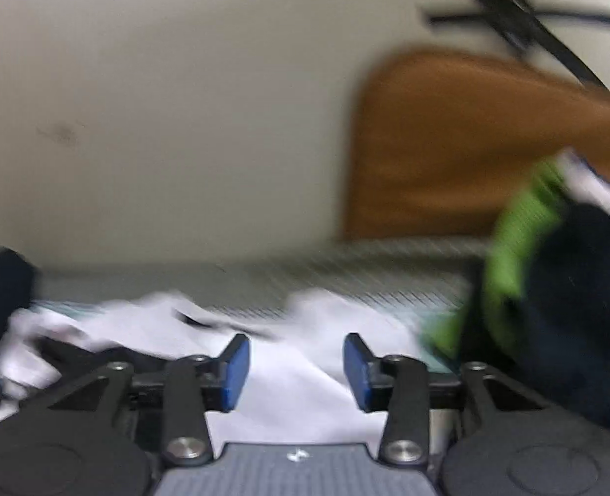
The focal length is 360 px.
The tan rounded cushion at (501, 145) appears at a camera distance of 259 millimetres.
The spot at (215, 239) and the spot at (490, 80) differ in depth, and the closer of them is the spot at (490, 80).
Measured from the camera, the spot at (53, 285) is 443 millimetres away.
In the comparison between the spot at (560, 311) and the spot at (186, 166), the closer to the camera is the spot at (560, 311).
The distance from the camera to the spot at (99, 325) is 347 millimetres.
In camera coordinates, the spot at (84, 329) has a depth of 325 millimetres.
